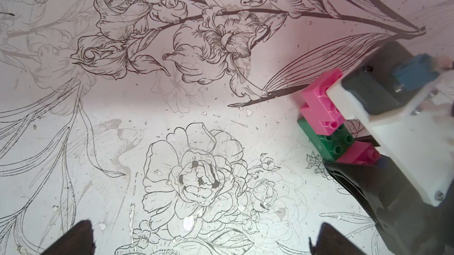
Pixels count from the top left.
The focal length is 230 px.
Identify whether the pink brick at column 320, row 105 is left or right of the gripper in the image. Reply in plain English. I'd say right.
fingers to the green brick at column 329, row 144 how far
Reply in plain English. About 17.8 centimetres.
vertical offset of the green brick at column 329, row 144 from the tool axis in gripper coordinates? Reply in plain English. It's 4.3 centimetres down in the gripper's frame.
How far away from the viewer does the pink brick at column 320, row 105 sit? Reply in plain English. Close to 19.5 centimetres.
